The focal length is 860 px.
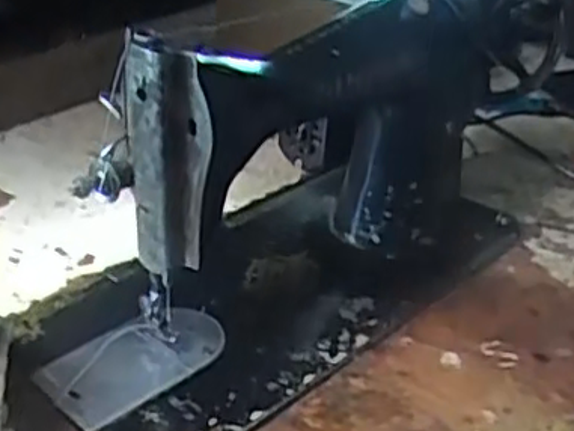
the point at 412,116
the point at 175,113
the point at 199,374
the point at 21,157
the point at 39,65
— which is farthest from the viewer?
the point at 39,65

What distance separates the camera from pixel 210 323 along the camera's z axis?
0.55 m

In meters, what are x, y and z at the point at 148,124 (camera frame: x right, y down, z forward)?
(-0.074, -0.049, 0.459)

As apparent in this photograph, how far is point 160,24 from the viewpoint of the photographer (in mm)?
1021

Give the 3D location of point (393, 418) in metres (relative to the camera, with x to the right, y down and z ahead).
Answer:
(0.061, 0.115, 0.492)

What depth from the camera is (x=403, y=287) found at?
60.6cm

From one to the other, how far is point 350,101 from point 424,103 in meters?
0.06

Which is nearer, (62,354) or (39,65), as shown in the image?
(62,354)

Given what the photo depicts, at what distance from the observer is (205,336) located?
0.54 m

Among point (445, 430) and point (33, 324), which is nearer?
point (445, 430)

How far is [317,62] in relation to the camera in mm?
510

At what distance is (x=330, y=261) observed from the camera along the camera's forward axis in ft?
2.08

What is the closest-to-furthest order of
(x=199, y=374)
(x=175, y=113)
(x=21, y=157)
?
(x=175, y=113) → (x=199, y=374) → (x=21, y=157)

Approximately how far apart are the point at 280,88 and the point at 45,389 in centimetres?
22.8

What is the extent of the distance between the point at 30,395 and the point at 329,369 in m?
0.17

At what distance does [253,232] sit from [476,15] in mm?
231

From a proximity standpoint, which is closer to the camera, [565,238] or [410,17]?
[410,17]

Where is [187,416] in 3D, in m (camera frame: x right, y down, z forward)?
(-0.055, 0.112, 0.483)

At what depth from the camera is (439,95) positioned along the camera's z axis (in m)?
0.60

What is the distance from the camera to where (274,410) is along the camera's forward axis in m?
0.49

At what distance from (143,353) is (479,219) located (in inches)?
11.25

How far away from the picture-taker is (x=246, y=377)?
0.51 meters

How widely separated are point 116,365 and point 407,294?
0.673 feet
